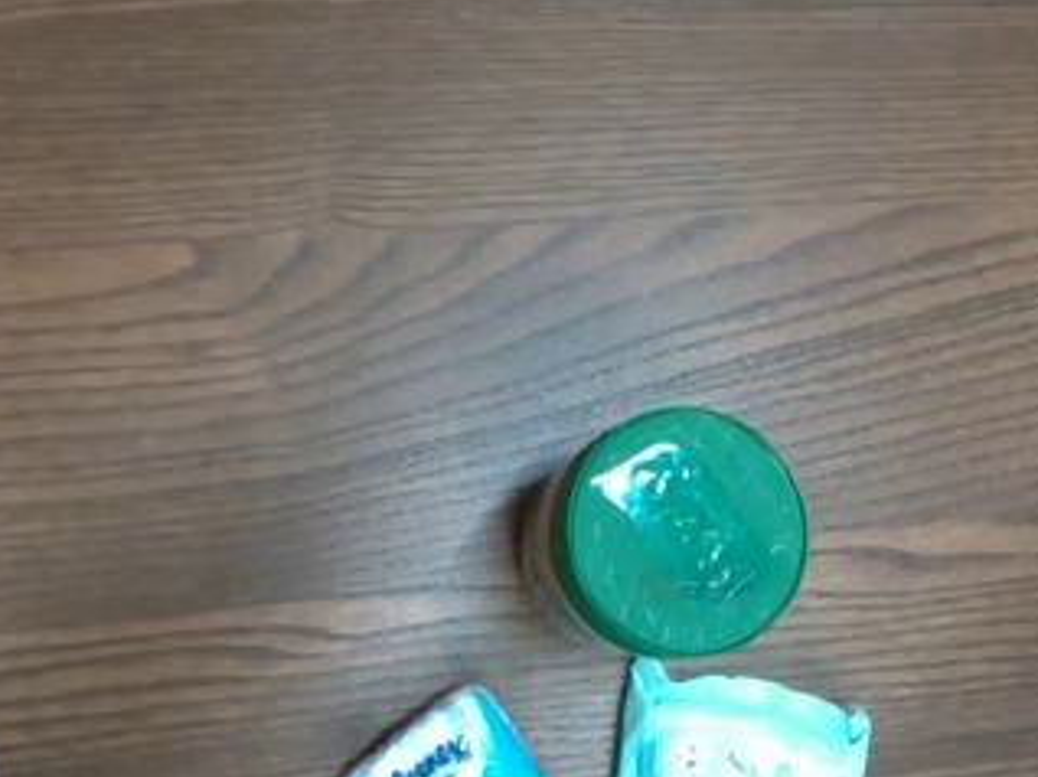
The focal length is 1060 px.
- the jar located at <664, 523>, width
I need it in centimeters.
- About 6.8 cm.
